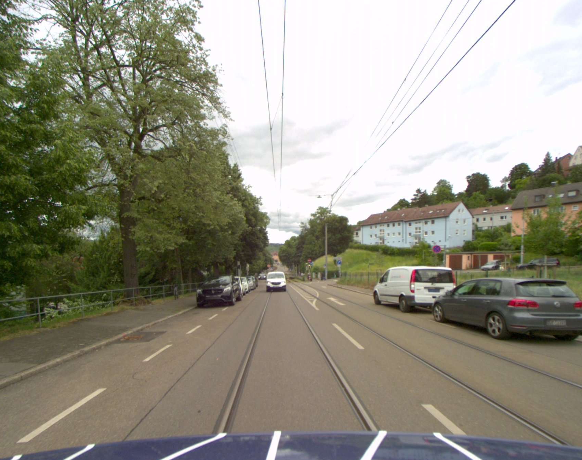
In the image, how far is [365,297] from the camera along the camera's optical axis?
73.3 feet

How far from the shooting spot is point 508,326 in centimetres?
677

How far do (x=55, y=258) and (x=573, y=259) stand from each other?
58.5 meters

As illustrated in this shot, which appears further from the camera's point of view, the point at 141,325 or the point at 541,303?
the point at 141,325

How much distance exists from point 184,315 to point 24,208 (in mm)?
7401

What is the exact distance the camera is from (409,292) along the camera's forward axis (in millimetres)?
11865

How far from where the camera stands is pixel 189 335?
8.82 meters

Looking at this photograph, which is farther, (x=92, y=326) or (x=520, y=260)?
(x=520, y=260)

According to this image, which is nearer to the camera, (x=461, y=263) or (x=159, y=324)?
(x=159, y=324)

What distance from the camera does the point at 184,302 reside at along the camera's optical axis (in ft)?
61.3

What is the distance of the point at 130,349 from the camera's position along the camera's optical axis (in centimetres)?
731

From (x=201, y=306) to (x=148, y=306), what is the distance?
262 centimetres

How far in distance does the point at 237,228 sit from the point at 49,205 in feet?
56.1

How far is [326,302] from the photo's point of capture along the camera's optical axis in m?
17.4

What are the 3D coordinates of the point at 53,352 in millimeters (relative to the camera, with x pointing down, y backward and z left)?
(2778, -6583, 5450)

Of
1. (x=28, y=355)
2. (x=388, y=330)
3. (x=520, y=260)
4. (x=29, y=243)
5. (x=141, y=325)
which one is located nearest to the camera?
(x=28, y=355)

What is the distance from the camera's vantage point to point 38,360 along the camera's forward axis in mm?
5988

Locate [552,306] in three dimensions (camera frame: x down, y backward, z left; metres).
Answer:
(1.63, -6.64, -5.51)

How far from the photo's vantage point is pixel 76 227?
7510 millimetres

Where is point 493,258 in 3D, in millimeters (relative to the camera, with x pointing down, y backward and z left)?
(4968, -53292, -33796)

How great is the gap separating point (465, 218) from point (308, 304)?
255 ft

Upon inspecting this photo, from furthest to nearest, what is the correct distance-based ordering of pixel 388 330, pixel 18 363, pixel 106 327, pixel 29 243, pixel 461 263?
pixel 461 263
pixel 106 327
pixel 388 330
pixel 29 243
pixel 18 363

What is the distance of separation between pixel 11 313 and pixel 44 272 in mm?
15435
